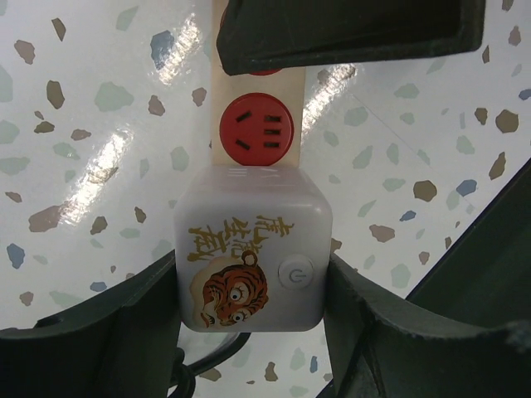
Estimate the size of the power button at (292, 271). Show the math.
Physical size ~ 1.2 cm
Edges: (279, 271), (313, 271)
Size in the image = 313 - 279 = 34 px
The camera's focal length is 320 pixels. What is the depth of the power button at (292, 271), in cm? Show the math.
Distance = focal length * physical size / size in the image = 320 * 1.2 / 34 = 11.3 cm
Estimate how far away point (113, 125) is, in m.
0.178
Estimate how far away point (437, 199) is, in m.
0.225
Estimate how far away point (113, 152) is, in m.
0.182
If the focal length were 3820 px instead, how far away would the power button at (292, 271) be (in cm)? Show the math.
Distance = focal length * physical size / size in the image = 3820 * 1.2 / 34 = 134.8 cm
